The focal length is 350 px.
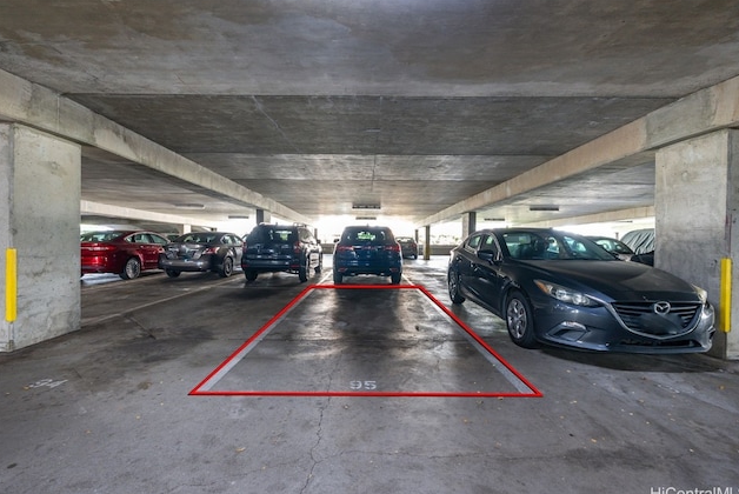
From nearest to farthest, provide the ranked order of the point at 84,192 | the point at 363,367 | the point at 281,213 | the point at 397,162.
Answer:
the point at 363,367
the point at 397,162
the point at 84,192
the point at 281,213

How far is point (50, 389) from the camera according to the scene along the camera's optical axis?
11.2 feet

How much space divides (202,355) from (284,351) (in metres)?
1.00

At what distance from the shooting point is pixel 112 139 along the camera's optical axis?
6292 mm

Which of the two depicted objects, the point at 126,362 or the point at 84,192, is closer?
the point at 126,362

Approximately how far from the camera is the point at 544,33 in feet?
11.5

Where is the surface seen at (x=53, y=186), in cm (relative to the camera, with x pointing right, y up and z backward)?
(-470, 90, -515)

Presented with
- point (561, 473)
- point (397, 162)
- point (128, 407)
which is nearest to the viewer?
point (561, 473)

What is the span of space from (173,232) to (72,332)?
32.6 metres

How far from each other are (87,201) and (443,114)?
2066cm

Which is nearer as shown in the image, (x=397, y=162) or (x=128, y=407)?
(x=128, y=407)

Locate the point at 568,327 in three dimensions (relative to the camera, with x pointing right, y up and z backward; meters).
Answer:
(2.31, -0.93, -3.98)

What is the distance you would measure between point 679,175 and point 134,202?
2217 cm

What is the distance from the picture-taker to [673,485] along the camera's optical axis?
2.13 metres

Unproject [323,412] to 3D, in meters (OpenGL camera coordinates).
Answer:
(-0.40, -1.42, -2.97)

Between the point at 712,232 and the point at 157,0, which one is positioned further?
the point at 712,232

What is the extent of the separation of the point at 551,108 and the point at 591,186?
7965 mm

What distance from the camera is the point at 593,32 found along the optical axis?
137 inches

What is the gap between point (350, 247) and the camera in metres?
9.20

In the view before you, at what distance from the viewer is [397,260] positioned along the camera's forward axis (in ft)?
30.7

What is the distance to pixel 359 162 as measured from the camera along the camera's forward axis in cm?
960

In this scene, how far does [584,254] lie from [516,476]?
4254mm

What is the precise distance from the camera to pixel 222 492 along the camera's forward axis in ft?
6.70
